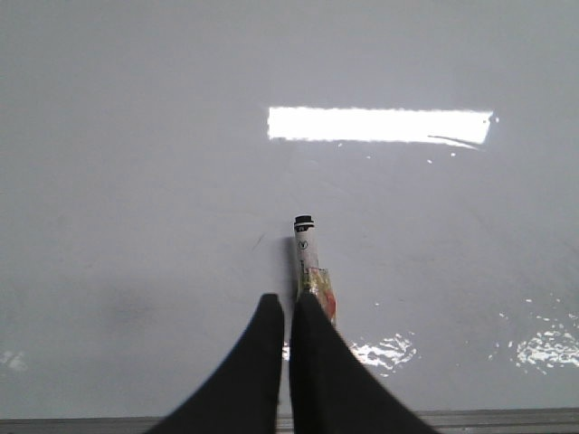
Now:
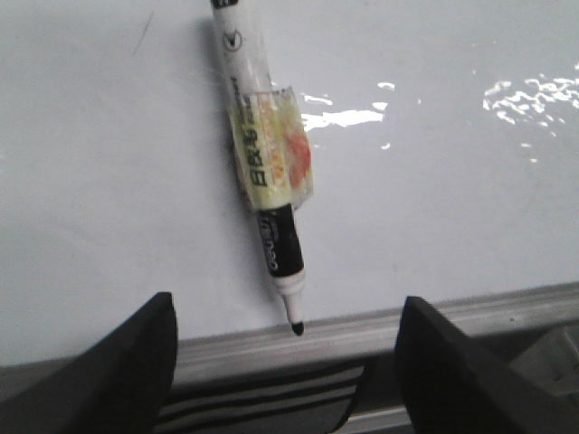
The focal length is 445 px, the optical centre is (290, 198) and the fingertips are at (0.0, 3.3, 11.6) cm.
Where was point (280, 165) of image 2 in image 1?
[320, 303]
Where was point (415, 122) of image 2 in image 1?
[392, 294]
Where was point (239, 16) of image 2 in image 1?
[307, 235]
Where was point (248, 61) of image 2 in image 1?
[309, 253]
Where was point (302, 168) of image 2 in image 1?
[331, 311]
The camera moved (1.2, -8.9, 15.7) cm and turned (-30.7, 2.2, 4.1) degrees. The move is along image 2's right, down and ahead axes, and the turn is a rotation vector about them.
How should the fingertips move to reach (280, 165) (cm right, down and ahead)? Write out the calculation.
Same point in image 1: (320, 303)
Lens distortion: small
Corrected for the turn = (320, 303) rotated by (30.7, -2.2, -4.1) degrees = (302, 57)
Parallax in y = 57 - 165 = -108 px
Pixels from centre = 57 - 198 = -141 px
Depth = (focal length * move down - pixels from centre * move ahead) / parallax = (445 * (-8.9) - (-141) * 15.7) / (-108) = (-3960.5 - (-2213.7)) / (-108) = -1746.8 / (-108) = 16.2 cm
Right of the camera = (x - centre x) * depth / focal length = (280 - 290) * 16.2 / 445 = -0.4 cm
Down from the camera = (y - centre y) * depth / focal length = (165 - 198) * 16.2 / 445 = -1.2 cm
Offset = (right, down, depth) - fingertips = (-0.4, -1.2, 16.2) - (0.0, 3.3, 11.6) = (-0.4, -4.5, 4.6) cm
Would closing now pinch that exact spot? no
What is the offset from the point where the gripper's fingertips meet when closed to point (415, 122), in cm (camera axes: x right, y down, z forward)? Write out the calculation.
Same point in image 1: (392, 294)
Lens distortion: small
Corrected for the turn = (392, 294) rotated by (30.7, -2.2, -4.1) degrees = (375, 42)
Parallax in y = 42 - 122 = -80 px
Pixels from centre = 42 - 198 = -156 px
Depth = (focal length * move down - pixels from centre * move ahead) / parallax = (445 * (-8.9) - (-156) * 15.7) / (-80) = (-3960.5 - (-2449.2)) / (-80) = -1511.3 / (-80) = 18.9 cm
Right of the camera = (x - centre x) * depth / focal length = (415 - 290) * 18.9 / 445 = 5.3 cm
Down from the camera = (y - centre y) * depth / focal length = (122 - 198) * 18.9 / 445 = -3.2 cm
Offset = (right, down, depth) - fingertips = (5.3, -3.2, 18.9) - (0.0, 3.3, 11.6) = (5.3, -6.5, 7.3) cm
Would closing now pinch that exact spot? no
